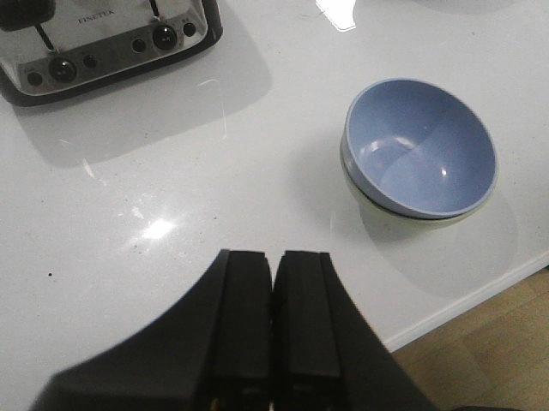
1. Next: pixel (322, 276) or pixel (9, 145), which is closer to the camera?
pixel (322, 276)
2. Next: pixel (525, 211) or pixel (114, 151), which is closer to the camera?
pixel (525, 211)
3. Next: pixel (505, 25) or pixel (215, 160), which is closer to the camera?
pixel (215, 160)
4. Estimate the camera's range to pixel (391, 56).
20.1 in
